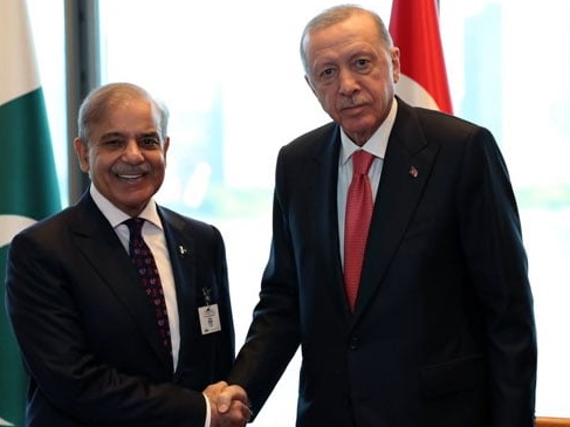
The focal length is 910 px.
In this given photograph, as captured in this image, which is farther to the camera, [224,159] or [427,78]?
[224,159]

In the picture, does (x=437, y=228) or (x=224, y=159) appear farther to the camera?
(x=224, y=159)

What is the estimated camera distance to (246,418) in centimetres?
252

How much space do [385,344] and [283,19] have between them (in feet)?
8.85

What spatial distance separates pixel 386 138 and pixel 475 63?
2372 millimetres

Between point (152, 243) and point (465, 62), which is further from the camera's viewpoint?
point (465, 62)

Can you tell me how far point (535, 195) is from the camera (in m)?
4.61

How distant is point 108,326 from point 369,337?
26.3 inches

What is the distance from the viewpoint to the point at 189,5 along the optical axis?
460 cm

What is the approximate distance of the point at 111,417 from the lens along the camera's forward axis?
2299mm

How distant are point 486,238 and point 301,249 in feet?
1.63

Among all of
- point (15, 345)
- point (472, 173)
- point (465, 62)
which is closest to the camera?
point (472, 173)

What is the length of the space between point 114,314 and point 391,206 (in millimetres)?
758

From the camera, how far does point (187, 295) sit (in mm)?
2421

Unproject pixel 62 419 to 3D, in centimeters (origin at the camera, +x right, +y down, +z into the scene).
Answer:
(-58, 54, 237)

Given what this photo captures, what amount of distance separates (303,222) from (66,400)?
2.52ft

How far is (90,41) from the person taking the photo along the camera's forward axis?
178 inches

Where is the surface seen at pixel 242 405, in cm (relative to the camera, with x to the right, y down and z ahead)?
(-12, 53, 249)

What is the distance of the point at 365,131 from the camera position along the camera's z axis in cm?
238

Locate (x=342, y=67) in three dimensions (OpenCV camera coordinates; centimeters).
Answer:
(15, -38, 236)

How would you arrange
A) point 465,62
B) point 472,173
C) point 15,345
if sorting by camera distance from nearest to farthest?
point 472,173 < point 15,345 < point 465,62

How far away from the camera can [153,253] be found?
8.13ft

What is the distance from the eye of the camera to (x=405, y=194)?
2281mm
